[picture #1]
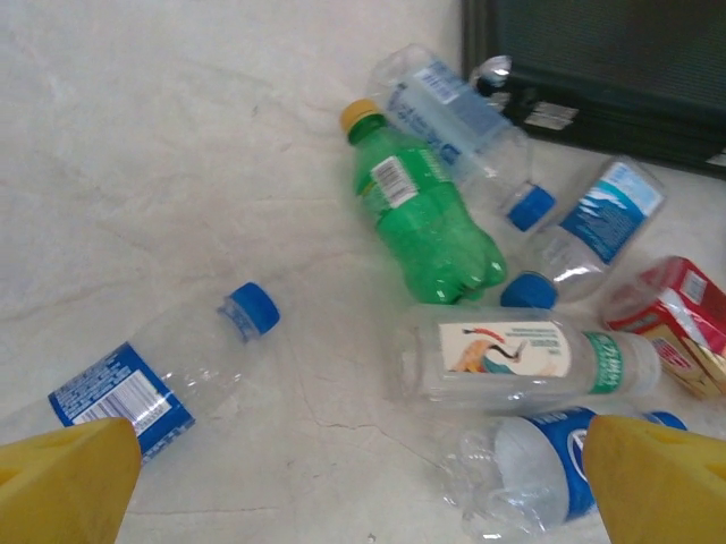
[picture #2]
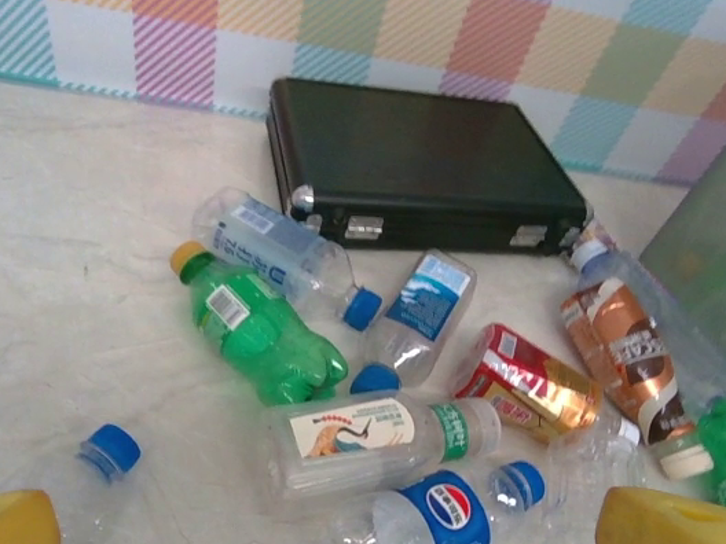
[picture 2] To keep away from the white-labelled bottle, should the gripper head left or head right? right
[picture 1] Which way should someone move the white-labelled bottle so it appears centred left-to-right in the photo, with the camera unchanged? left
